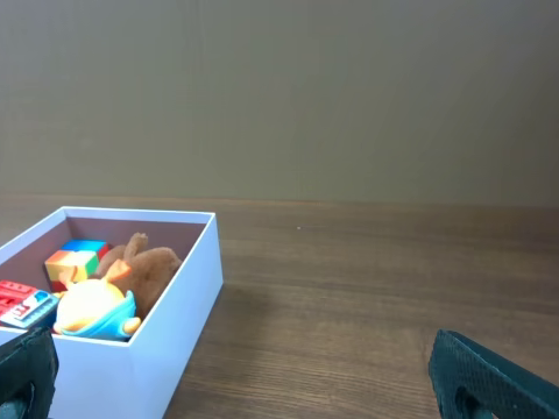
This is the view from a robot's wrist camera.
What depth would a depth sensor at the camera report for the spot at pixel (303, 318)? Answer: Roughly 0.379 meters
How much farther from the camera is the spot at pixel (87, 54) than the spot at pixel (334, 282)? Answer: Roughly 0.148 meters
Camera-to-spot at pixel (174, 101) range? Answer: Roughly 0.598 meters
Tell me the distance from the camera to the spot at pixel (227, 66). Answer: Roughly 0.564 meters
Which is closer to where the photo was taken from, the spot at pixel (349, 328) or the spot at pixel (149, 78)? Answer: The spot at pixel (349, 328)
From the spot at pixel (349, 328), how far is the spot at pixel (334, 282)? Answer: Roughly 0.075 meters
